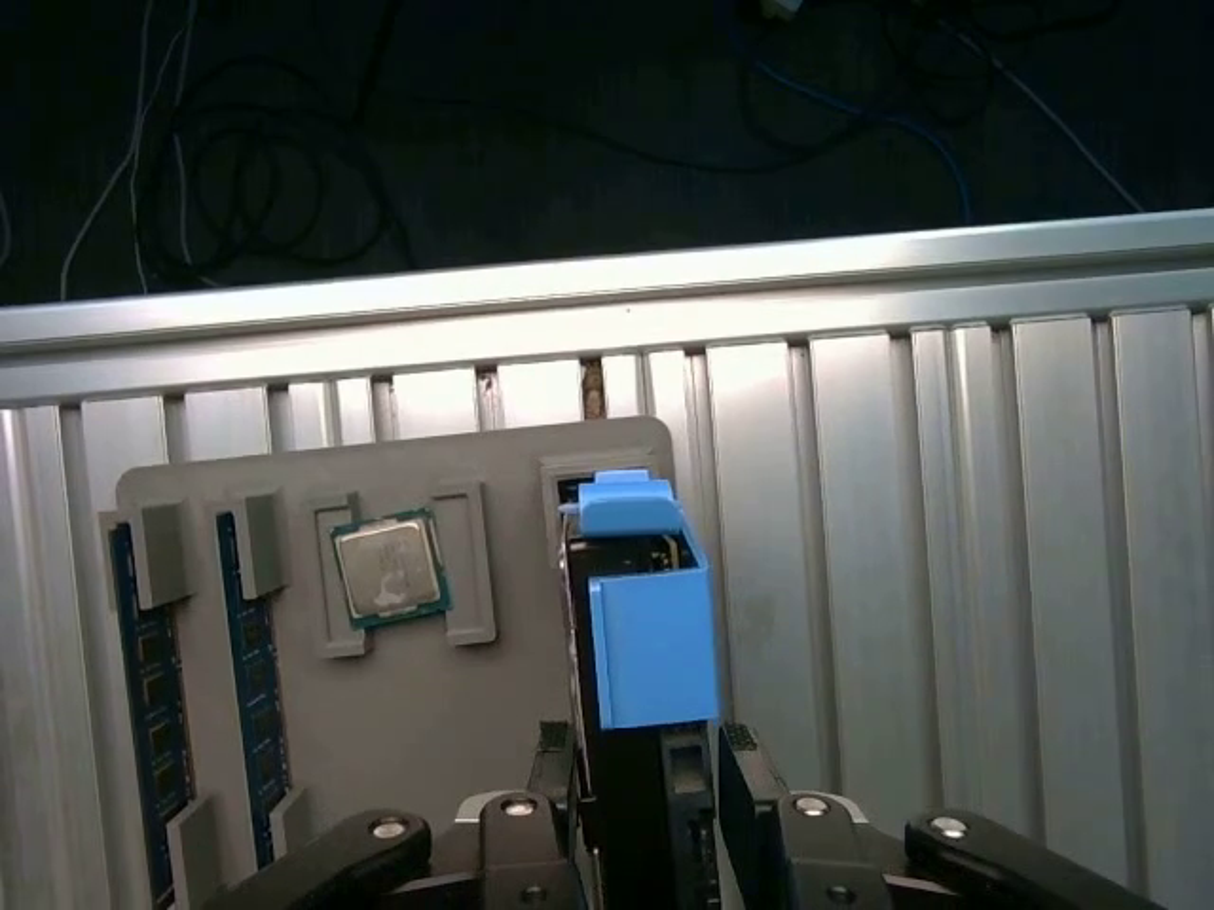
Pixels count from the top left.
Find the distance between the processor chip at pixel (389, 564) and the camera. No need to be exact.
27 cm
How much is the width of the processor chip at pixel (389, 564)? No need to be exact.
3 cm
